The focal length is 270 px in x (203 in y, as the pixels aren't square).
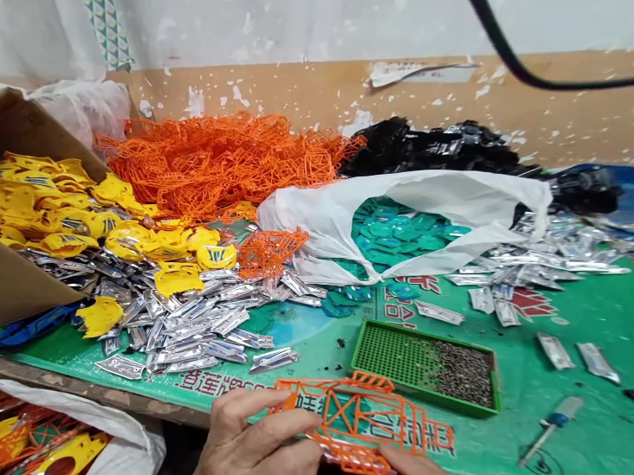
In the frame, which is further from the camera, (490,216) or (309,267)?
(490,216)

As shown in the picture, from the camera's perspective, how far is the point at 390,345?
1.101 ft

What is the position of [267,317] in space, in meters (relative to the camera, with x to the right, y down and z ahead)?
(-0.068, 0.147, 0.361)

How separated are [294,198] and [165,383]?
0.437m

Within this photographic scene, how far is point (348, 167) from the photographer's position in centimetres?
68.4

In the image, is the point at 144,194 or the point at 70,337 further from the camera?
the point at 144,194

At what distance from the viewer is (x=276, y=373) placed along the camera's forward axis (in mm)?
288

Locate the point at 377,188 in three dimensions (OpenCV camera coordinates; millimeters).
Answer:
(89, -99, 486)

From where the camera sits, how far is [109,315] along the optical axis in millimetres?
303

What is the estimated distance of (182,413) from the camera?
0.223 m

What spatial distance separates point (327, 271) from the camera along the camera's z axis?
43.2 centimetres

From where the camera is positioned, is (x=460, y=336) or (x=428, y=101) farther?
(x=428, y=101)

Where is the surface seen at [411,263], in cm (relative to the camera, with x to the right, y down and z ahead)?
(14.6, 6.0, 48.5)

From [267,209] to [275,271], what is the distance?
19.2 cm

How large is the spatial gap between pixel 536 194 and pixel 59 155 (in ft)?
2.489

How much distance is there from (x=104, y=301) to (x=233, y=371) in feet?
0.720

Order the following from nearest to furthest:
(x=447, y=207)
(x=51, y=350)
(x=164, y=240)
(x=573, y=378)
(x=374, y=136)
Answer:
(x=51, y=350), (x=573, y=378), (x=164, y=240), (x=447, y=207), (x=374, y=136)

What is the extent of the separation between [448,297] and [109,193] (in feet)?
2.007

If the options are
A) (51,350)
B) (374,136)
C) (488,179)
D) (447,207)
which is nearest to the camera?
(51,350)

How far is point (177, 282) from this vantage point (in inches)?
14.27

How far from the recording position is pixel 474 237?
1.670 feet

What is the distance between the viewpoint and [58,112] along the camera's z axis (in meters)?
0.447

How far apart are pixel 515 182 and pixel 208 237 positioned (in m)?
0.493
